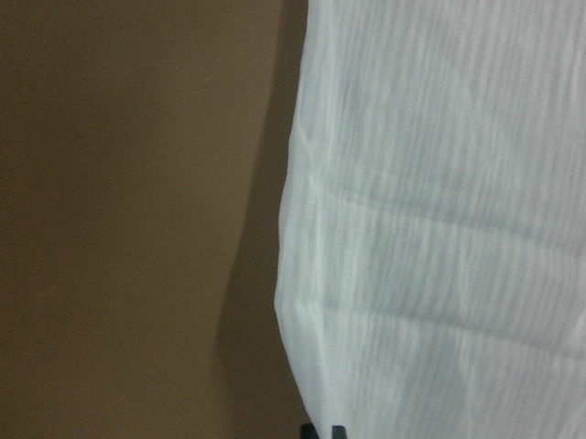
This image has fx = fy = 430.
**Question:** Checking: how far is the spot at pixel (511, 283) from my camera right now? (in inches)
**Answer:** 7 inches

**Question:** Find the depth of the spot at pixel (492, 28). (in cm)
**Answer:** 18 centimeters

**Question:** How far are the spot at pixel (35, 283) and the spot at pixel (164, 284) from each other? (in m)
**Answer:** 0.05 meters

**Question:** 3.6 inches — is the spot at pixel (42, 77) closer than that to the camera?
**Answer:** No

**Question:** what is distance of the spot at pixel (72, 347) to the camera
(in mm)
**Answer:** 170 millimeters

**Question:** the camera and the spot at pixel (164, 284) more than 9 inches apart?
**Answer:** No

